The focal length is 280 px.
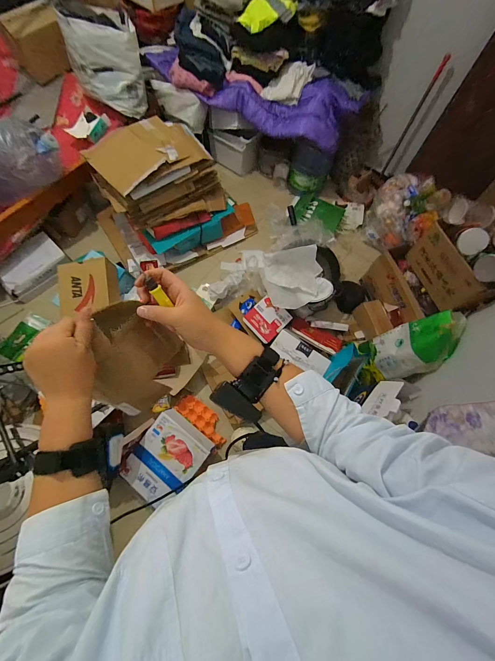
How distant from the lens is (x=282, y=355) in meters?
1.27

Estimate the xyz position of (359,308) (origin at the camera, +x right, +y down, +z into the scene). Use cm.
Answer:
(56.1, -10.9, 139.8)

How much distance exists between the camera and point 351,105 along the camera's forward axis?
1.37 meters

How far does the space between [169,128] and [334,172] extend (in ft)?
3.22

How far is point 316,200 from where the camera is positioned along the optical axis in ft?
5.51

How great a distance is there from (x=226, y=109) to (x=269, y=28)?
38.6 centimetres

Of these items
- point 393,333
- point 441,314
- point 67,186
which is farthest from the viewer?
point 67,186

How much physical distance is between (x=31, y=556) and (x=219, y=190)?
4.948 ft

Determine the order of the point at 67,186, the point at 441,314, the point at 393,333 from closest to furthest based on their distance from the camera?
the point at 441,314
the point at 393,333
the point at 67,186

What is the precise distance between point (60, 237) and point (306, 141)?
1.42 meters

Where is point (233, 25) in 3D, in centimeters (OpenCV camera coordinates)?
(-6.2, -137.8, 126.1)

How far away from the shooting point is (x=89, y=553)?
0.29m

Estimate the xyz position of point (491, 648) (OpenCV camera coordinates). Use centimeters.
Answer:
(11.4, 14.9, 13.1)

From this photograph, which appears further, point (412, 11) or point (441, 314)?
point (412, 11)

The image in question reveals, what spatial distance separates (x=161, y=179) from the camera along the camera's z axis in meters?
1.25

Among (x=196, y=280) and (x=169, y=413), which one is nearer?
(x=169, y=413)

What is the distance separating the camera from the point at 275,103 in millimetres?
1405

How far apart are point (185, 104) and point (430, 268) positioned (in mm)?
1454

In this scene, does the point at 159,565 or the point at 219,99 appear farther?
the point at 219,99

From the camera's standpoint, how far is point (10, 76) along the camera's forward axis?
5.104 feet

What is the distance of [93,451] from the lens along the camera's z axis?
1.108ft

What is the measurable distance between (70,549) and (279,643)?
0.23 metres

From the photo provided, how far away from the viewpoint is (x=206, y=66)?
4.496ft
